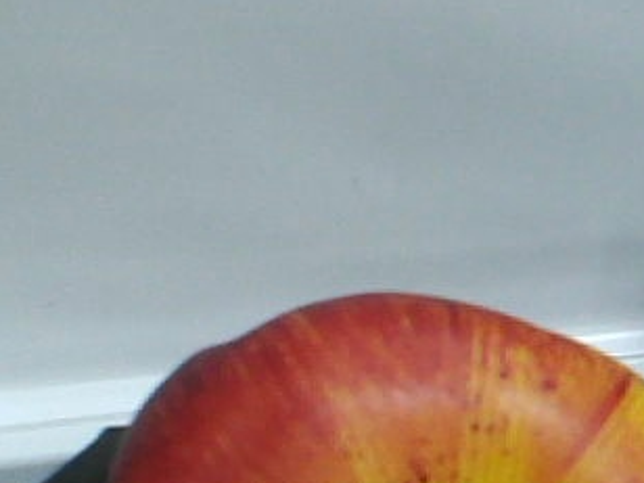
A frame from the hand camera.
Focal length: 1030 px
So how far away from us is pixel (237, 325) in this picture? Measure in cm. The depth is 31.6 cm.
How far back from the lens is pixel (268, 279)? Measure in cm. Roughly 30.6 cm from the viewpoint.
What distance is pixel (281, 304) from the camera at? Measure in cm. I'd estimate 31.3 cm.
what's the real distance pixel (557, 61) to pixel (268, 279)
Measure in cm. Straight line: 10.4 cm.
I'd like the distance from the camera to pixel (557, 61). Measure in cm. Roughly 26.6 cm from the viewpoint.
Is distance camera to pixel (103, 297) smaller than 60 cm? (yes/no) yes
